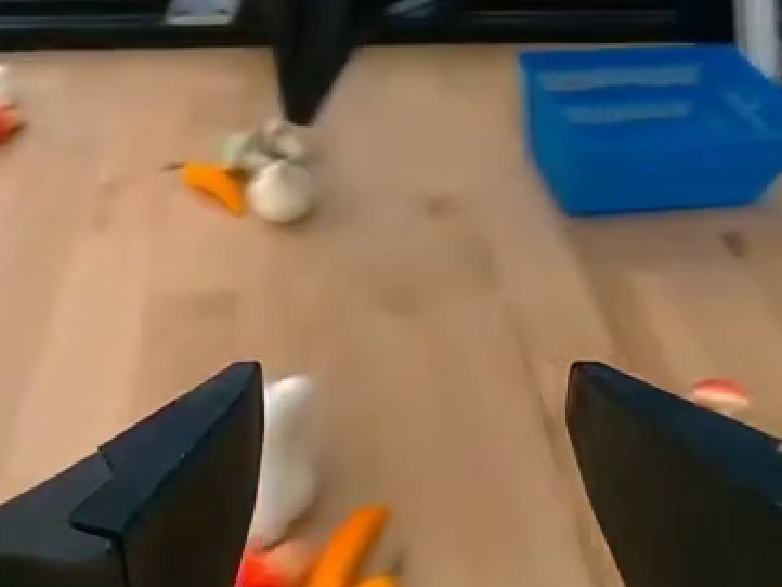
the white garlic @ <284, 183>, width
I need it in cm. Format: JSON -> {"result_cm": 3.8}
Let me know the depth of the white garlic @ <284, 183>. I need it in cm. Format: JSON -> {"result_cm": 40.6}
